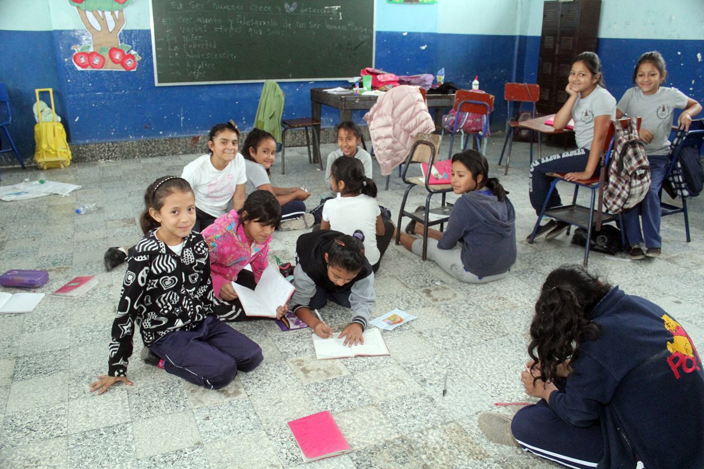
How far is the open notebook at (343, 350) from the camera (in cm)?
261.7
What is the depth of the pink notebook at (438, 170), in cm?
393.8
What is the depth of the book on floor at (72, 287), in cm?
321.7
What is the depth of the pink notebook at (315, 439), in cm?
204.5
